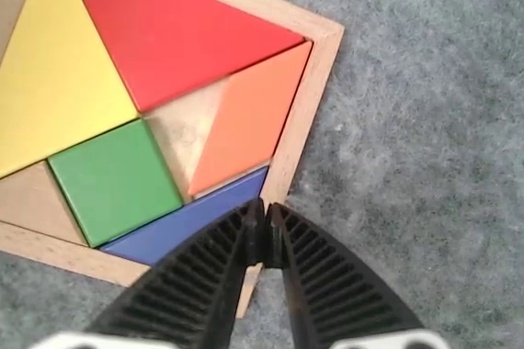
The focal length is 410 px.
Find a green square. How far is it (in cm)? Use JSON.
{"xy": [113, 179], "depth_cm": 15.0}
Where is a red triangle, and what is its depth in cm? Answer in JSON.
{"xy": [168, 28], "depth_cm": 15.3}
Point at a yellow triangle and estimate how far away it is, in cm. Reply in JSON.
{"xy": [52, 92], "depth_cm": 14.6}
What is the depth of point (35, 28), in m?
0.146
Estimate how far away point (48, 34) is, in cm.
14.6
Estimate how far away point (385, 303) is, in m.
0.087
